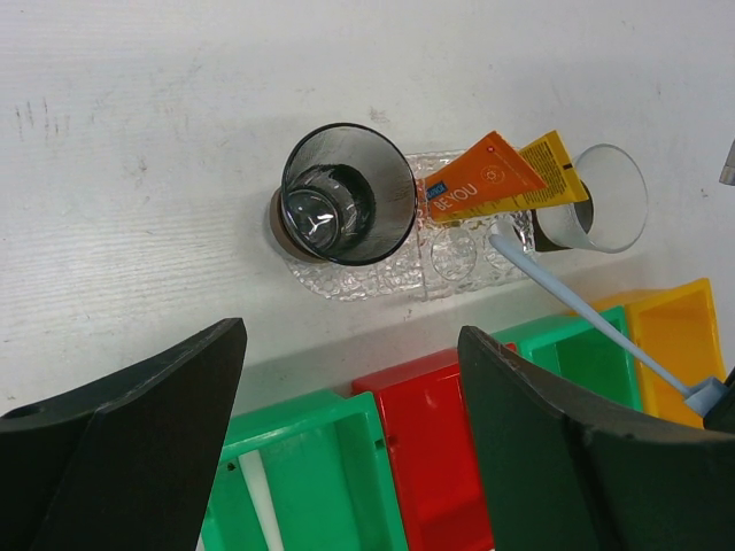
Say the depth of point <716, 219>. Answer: 572 mm
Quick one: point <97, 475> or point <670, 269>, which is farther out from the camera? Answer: point <670, 269>
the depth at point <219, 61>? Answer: 342 mm
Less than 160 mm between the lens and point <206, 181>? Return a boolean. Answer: false
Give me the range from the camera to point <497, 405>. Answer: 106 mm
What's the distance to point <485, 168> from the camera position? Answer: 268 mm
